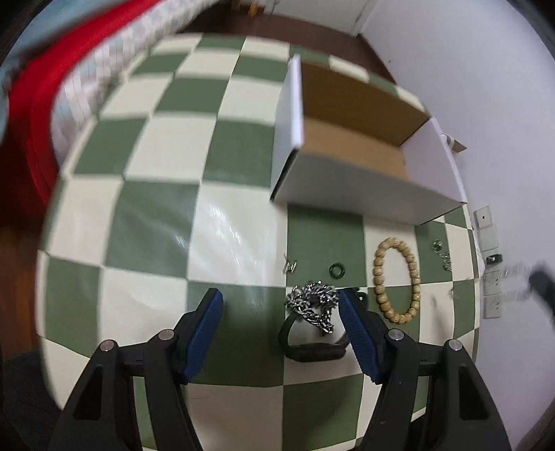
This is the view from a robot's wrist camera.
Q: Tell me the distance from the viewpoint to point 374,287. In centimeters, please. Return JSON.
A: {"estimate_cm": 18}
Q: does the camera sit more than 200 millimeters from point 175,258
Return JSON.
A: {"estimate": false}
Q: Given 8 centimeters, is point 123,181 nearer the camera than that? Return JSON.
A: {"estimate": false}
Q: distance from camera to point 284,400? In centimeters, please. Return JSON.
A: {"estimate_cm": 13}
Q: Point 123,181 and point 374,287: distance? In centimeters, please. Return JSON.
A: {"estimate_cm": 25}
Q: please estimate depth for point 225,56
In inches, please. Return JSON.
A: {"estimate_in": 10}
